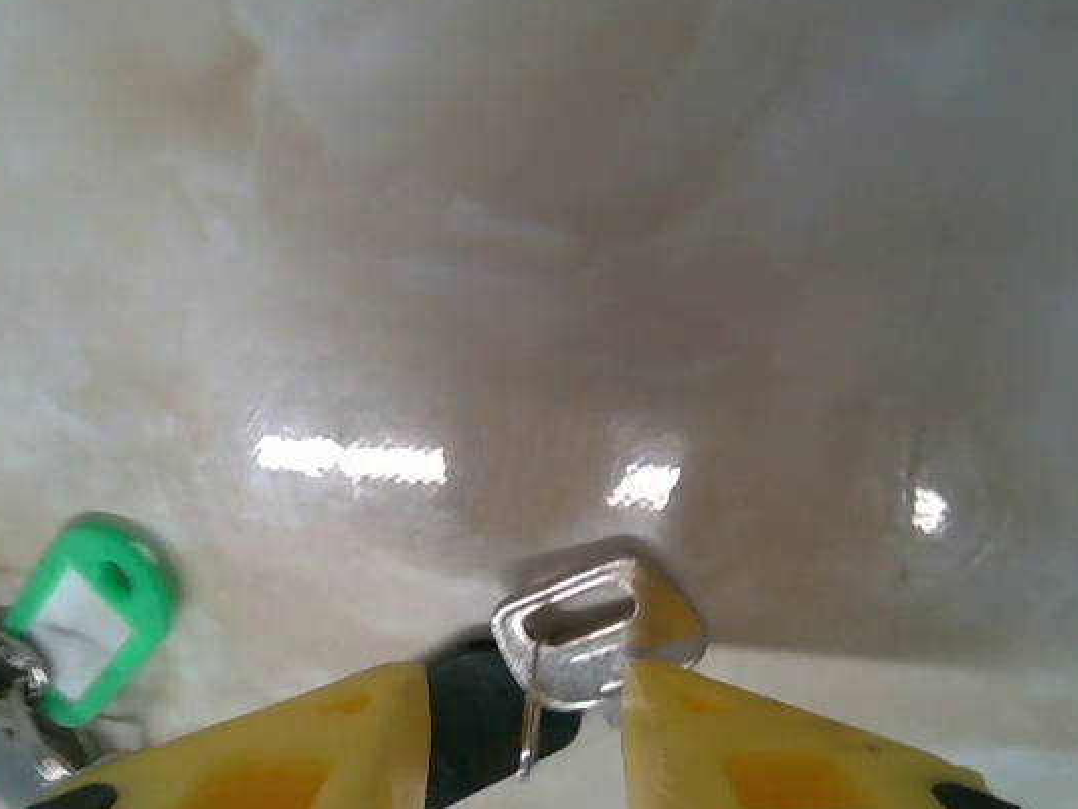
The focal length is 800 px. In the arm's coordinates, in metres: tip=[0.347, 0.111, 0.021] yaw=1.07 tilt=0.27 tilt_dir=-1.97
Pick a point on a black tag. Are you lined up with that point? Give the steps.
Black tag: pixel (466, 716)
Spot straight below the gripper: (550, 633)
Offset right in the picture ≈ -0.012 m
Offset up in the picture ≈ -0.016 m
Picture right, in the arm's axes = (cos(yaw), sin(yaw)) = (cos(1.07), sin(1.07)) = (0.480, 0.877)
Picture up, in the arm's axes = (-sin(yaw), cos(yaw)) = (-0.877, 0.480)
Move = offset right × picture right + offset up × picture up = -0.012 × (0.480, 0.877) + (-0.016) × (-0.877, 0.480) = (0.008, -0.018) m
Target = tip + move = (0.347, 0.111) + (0.008, -0.018) = (0.355, 0.093) m
Distance to move = √(0.008² + (-0.018)²) = 0.01970 m
Lined up (within 0.02 m)? 0.01970 < 0.02, so yes
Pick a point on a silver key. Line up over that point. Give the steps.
Silver key: pixel (577, 640)
Spot straight below the gripper: (550, 633)
Offset right in the picture ≈ 0.003 m
Offset up in the picture ≈ 0.001 m
Picture right, in the arm's axes = (cos(yaw), sin(yaw)) = (cos(1.07), sin(1.07)) = (0.480, 0.877)
Picture up, in the arm's axes = (-sin(yaw), cos(yaw)) = (-0.877, 0.480)
Move = offset right × picture right + offset up × picture up = 0.003 × (0.480, 0.877) + 0.001 × (-0.877, 0.480) = (0.001, 0.003) m
Target = tip + move = (0.347, 0.111) + (0.001, 0.003) = (0.348, 0.114) m
Distance to move = √(0.001² + 0.003²) = 0.003 m
Already lined up (within 0.02 m)? 0.003 < 0.02, so yes
